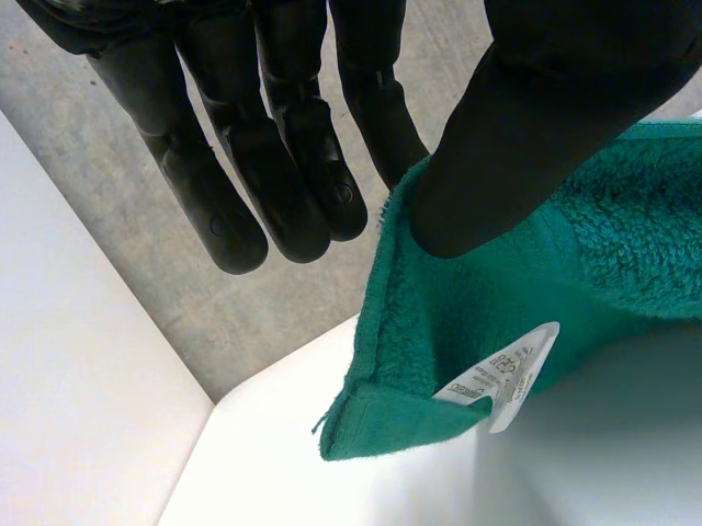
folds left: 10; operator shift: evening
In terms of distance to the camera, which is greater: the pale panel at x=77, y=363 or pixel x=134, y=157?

pixel x=134, y=157

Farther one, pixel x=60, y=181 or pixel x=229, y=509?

pixel x=60, y=181

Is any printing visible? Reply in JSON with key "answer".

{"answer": "yes"}

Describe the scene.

A black robotic hand with several fingers grips a green terry cloth that has a white printed tag. White surfaces fill the left and lower parts of the view. A mottled grey surface, like concrete, shows behind the hand.

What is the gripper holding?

The gripper is pinching the edge of a green, towel-like cloth.

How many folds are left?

There are 10 folds left.

